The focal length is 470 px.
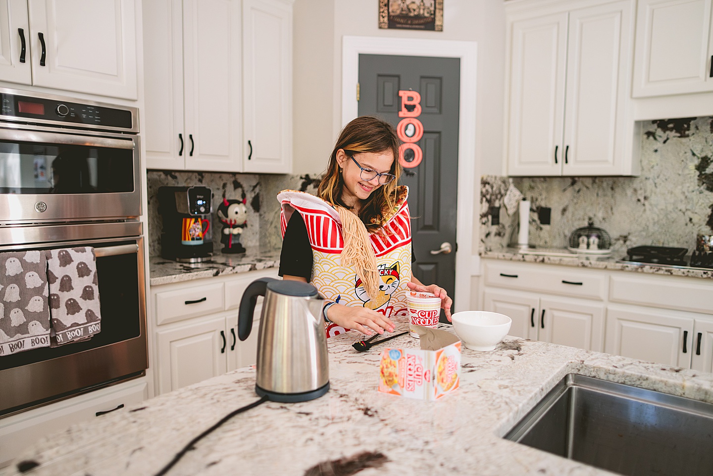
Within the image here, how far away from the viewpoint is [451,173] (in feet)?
10.6

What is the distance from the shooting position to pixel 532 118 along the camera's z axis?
10.6ft

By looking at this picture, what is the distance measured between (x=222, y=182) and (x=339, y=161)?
6.16 ft

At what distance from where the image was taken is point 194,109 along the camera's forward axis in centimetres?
272

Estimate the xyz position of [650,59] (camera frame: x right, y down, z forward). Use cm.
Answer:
(175, -106, 280)

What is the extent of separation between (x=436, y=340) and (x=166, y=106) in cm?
215

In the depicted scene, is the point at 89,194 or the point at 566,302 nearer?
the point at 89,194

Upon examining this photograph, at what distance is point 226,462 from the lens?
2.42 ft

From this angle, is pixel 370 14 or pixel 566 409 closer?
pixel 566 409

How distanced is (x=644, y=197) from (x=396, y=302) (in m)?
2.39

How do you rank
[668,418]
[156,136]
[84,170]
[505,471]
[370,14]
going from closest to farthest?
[505,471]
[668,418]
[84,170]
[156,136]
[370,14]

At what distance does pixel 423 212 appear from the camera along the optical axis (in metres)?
3.22

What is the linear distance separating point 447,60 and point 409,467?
9.60 feet

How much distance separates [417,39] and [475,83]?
18.9 inches

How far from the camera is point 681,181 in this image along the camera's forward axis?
302 centimetres

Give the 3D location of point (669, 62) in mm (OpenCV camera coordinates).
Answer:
(1822, -1021, 2744)

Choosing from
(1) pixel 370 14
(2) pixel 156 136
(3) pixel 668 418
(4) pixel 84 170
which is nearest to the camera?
(3) pixel 668 418

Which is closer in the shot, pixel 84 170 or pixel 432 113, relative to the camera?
pixel 84 170

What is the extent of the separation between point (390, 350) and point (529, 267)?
2.35 meters

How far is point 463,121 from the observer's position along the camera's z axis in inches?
126

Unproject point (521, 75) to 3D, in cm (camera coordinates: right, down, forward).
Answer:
(114, -112, 325)

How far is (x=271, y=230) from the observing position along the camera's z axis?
344cm

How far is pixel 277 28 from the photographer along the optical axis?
9.98ft
